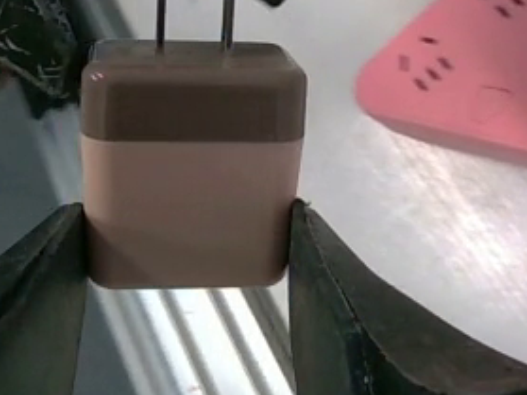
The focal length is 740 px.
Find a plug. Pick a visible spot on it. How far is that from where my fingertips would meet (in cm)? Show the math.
Where the fingertips would meet: at (186, 222), depth ≈ 14.9 cm
Plug: at (191, 125), depth ≈ 13.2 cm
Forward = object depth - fingertip depth = 13.2 - 14.9 = -1.7 cm
Right of the fingertips ≈ 0.2 cm
Down from the fingertips ≈ -1.9 cm
Total distance = sqrt(forward^2 + right^2 + down^2) = sqrt((-1.7)^2 + 0.2^2 + (-1.9)^2) = 2.6 cm
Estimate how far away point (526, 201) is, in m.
0.299
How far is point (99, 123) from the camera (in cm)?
13.1
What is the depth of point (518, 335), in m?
0.292
